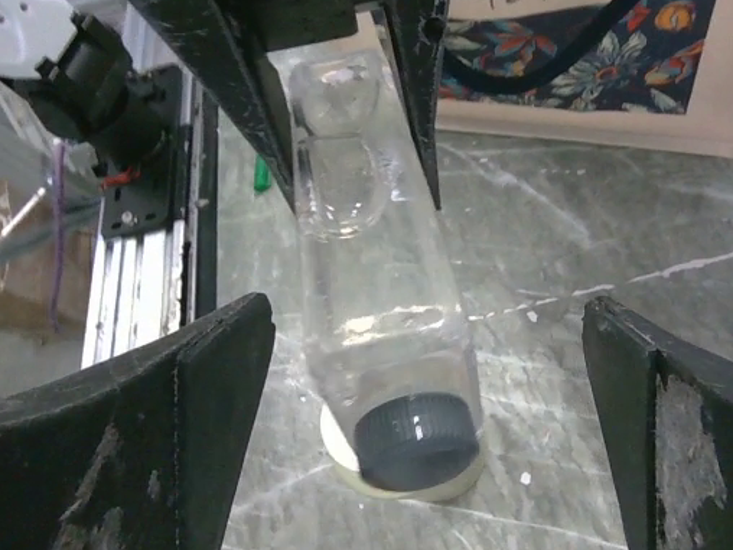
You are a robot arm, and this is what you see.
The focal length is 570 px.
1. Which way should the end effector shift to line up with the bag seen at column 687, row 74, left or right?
right
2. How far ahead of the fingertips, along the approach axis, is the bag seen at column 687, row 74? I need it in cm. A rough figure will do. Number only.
27
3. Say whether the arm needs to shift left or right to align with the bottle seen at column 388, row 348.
left
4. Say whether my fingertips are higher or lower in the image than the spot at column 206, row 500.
higher
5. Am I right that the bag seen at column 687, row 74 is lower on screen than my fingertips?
no
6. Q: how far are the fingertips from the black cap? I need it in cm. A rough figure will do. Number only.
4
